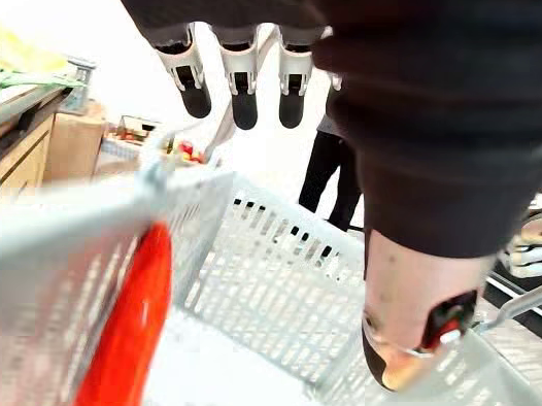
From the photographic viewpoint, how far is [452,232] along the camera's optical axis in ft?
0.341

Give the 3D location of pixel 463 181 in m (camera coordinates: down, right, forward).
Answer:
(-0.007, 0.059, 0.095)

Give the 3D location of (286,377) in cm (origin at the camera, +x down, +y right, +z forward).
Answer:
(19.5, 1.8, 35.2)

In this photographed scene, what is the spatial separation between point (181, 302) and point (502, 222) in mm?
317

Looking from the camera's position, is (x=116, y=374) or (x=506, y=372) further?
(x=506, y=372)

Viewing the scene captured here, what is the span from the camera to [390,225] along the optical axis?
11.1cm

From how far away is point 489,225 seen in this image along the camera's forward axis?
0.347ft

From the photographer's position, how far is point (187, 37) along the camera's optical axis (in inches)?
5.55

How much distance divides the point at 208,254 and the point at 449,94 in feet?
0.975

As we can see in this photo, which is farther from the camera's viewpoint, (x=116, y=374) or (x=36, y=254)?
(x=116, y=374)

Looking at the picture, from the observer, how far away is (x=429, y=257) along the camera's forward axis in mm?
120

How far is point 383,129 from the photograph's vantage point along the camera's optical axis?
96 millimetres

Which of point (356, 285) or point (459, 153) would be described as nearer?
point (459, 153)

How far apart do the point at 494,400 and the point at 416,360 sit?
0.091m

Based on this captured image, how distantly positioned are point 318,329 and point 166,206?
10.96 inches

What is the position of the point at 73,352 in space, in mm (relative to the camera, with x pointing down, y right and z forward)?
(53, -69, 111)

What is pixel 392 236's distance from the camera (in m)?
0.120

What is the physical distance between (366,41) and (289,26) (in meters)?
0.024

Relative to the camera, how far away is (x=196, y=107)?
0.671ft

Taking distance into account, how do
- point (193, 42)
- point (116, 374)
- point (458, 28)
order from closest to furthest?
point (458, 28)
point (116, 374)
point (193, 42)

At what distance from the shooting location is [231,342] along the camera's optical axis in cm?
34.9

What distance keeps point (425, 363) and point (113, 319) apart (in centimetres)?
15.6

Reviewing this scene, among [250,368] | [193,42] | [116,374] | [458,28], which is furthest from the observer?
[250,368]
